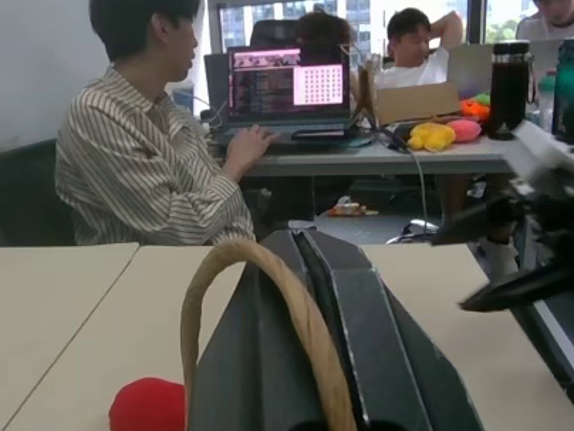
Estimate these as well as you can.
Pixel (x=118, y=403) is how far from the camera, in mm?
397 mm
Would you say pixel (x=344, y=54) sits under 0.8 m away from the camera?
no
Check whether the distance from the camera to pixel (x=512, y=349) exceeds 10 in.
yes
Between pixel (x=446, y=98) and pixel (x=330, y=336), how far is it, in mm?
1303 mm
